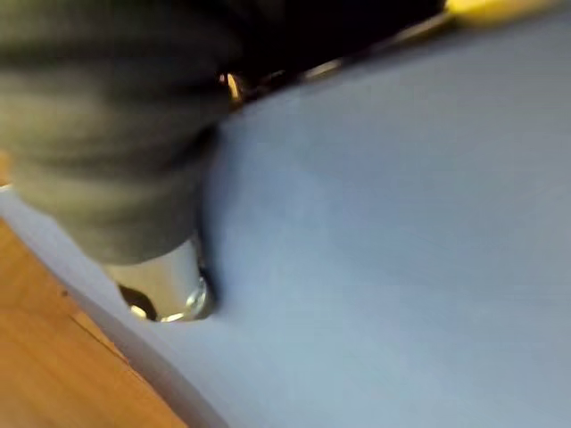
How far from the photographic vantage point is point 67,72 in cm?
6.9

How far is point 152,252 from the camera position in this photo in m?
0.11

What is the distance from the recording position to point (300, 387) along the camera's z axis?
171 millimetres

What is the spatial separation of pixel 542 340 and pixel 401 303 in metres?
0.04

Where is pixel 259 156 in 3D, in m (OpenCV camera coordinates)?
(-0.005, -0.020, 0.079)

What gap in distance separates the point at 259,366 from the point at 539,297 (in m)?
0.16

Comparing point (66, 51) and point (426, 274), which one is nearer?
point (66, 51)

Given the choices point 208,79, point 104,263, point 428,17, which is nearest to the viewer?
point 428,17

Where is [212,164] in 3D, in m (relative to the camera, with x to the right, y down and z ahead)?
(-0.022, -0.020, 0.090)

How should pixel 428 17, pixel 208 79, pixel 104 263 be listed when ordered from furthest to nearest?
pixel 104 263, pixel 208 79, pixel 428 17

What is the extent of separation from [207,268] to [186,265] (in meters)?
0.01

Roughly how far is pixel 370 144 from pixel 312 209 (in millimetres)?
28

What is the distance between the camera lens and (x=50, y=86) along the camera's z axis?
69mm

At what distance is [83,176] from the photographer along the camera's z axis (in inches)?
3.24

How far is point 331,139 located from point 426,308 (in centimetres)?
7.1

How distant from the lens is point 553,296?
7.4 cm

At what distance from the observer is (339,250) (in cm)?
9.3

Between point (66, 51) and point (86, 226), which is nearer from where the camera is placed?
point (66, 51)

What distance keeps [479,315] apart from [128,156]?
124 mm

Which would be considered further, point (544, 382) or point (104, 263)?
point (104, 263)

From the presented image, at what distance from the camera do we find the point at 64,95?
0.231 feet

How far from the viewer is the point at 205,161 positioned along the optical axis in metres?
0.09

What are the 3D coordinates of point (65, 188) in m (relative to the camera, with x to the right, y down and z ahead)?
(-0.067, -0.011, 0.086)
